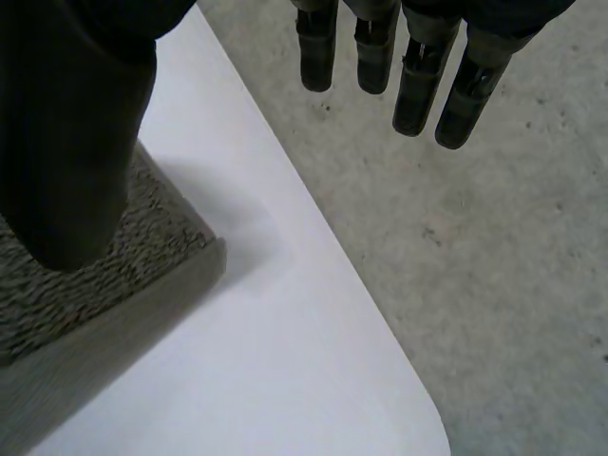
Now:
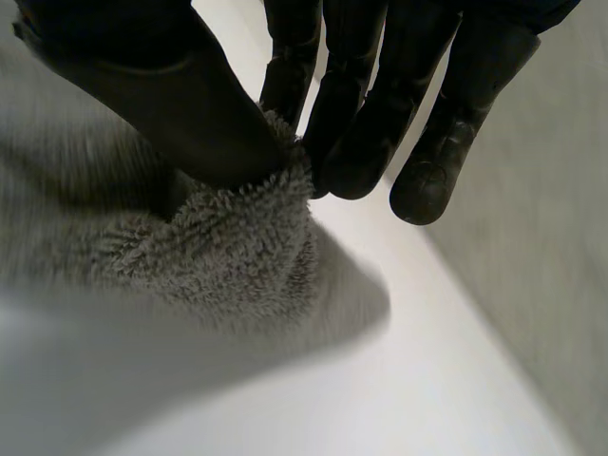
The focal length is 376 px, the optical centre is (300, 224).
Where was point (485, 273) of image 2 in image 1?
[327, 151]
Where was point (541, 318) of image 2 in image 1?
[379, 199]
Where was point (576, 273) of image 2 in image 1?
[415, 147]
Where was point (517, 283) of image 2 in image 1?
[359, 161]
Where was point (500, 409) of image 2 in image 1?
[326, 287]
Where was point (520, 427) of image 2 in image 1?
[347, 307]
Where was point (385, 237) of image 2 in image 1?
[196, 78]
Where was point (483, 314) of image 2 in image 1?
[323, 199]
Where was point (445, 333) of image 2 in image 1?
[267, 200]
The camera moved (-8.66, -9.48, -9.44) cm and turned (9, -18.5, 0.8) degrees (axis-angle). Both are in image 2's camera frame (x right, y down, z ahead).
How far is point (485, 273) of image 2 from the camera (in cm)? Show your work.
Same point in image 1: (327, 151)
Lens distortion: small
Without the rotation = (327, 151) rotated by (-9, 18.5, -0.8) degrees = (454, 207)
Disparity in y = 207 - 273 = -66 px
Pixels from centre = 207 - 224 = -17 px
Depth = (focal length * move down - pixels from centre * move ahead) / disparity = (376 * (-9.48) - (-17) * (-9.44)) / (-66) = (-3564.48 - 160.48) / (-66) = -3724.96 / (-66) = 56.4 cm
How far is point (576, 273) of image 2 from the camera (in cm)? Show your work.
Same point in image 1: (415, 147)
Lens distortion: small
Without the rotation = (415, 147) rotated by (-9, 18.5, -0.8) degrees = (563, 197)
Disparity in y = 197 - 273 = -76 px
Pixels from centre = 197 - 224 = -27 px
Depth = (focal length * move down - pixels from centre * move ahead) / disparity = (376 * (-9.48) - (-27) * (-9.44)) / (-76) = (-3564.48 - 254.88) / (-76) = -3819.36 / (-76) = 50.3 cm
